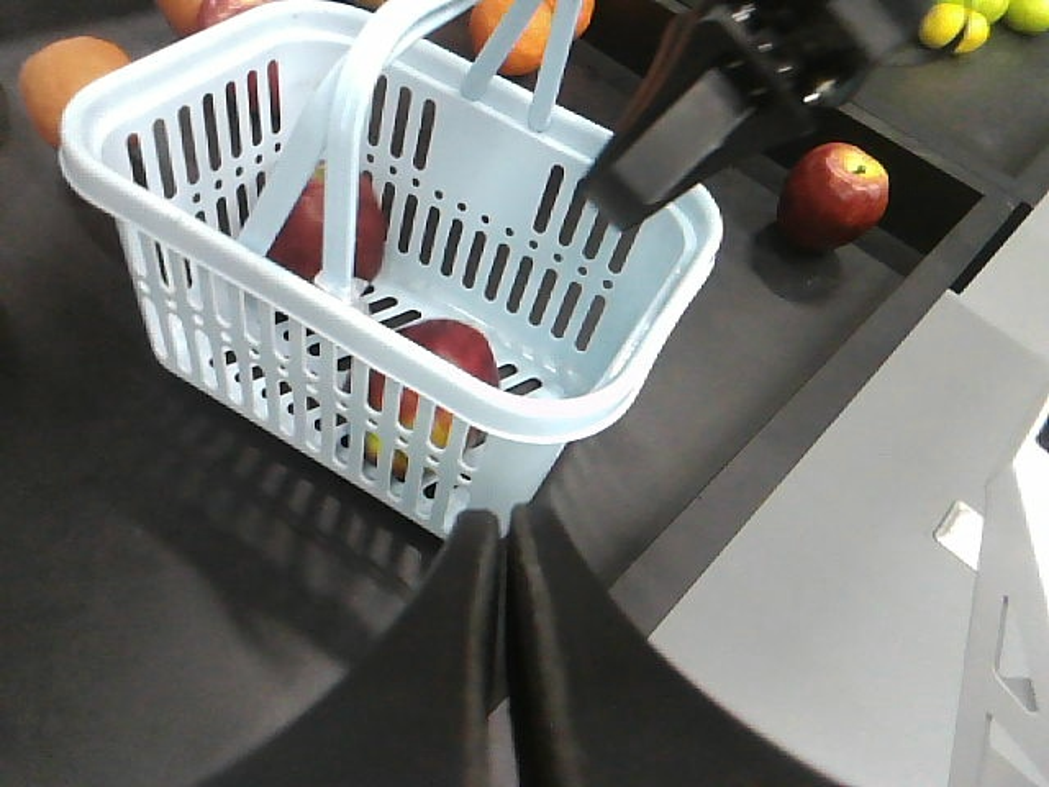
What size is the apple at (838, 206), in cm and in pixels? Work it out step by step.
Physical size ≈ 7.2 cm
Edge pixels: (796, 163), (864, 232)
Apparent size = sqrt((864 - 796)^2 + (232 - 163)^2) = 97 px
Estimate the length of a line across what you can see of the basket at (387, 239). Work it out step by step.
Physical size ≈ 23.6 cm
Edge pixels: (190, 381), (567, 111)
Apparent size = sqrt((567 - 190)^2 + (381 - 111)^2) = 464 px
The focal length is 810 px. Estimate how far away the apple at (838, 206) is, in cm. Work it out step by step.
Depth = focal length * physical size / apparent size = 810 * 7.2 / 97 = 60.1 cm
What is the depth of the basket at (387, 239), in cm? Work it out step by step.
Depth = focal length * physical size / apparent size = 810 * 23.6 / 464 = 41.2 cm
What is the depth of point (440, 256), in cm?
50.1
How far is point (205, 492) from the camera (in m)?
0.41
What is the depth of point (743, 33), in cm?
25.6
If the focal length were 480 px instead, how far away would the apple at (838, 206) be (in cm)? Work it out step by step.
Depth = focal length * physical size / apparent size = 480 * 7.2 / 97 = 35.6 cm
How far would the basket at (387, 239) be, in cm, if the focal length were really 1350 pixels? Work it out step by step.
Depth = focal length * physical size / apparent size = 1350 * 23.6 / 464 = 68.7 cm
